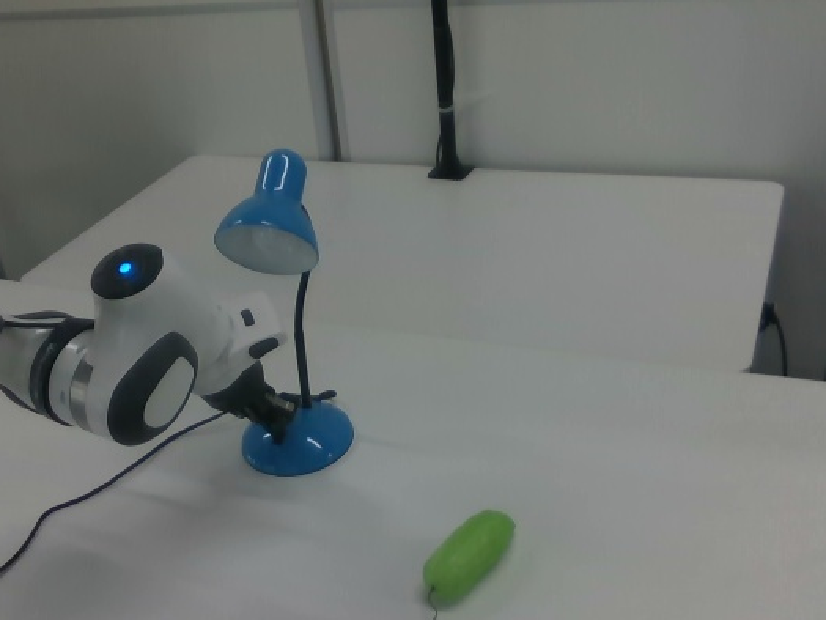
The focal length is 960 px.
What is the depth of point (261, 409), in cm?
106.7
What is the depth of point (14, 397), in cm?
91.0
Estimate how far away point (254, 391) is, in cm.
102.0
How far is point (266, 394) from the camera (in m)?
1.045
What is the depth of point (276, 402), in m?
1.049
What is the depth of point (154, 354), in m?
0.857
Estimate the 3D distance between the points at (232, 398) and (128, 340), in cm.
18.7
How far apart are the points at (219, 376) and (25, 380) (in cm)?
18.6
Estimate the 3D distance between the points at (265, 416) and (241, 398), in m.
0.080
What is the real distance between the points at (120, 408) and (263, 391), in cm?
22.2
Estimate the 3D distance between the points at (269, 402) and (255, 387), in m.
0.030
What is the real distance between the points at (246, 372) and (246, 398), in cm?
3.5
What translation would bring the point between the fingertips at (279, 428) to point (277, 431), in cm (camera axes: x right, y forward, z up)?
-0.1, -1.5, -0.3
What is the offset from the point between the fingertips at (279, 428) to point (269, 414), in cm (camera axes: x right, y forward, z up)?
-0.8, -4.7, 1.9
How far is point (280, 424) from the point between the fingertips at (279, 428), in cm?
6.9
